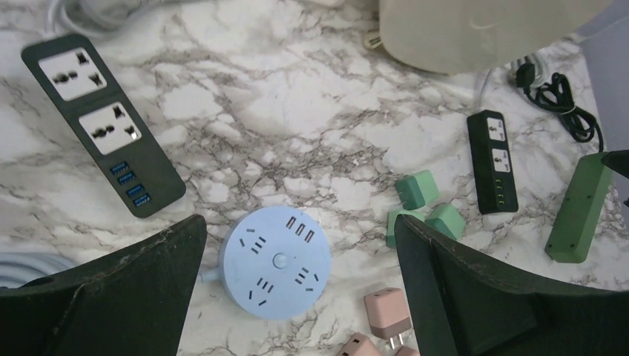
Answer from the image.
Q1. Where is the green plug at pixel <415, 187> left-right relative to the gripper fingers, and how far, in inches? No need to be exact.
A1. Estimate: 5 in right.

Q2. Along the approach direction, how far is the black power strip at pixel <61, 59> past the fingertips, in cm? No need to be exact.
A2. The black power strip at pixel <61, 59>: 16 cm.

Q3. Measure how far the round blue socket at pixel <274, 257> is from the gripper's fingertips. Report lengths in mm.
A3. 170 mm from the fingertips.

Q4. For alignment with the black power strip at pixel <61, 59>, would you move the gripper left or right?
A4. Going by the photo, left.

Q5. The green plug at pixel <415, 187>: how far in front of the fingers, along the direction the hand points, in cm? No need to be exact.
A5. 17 cm along the approach axis.

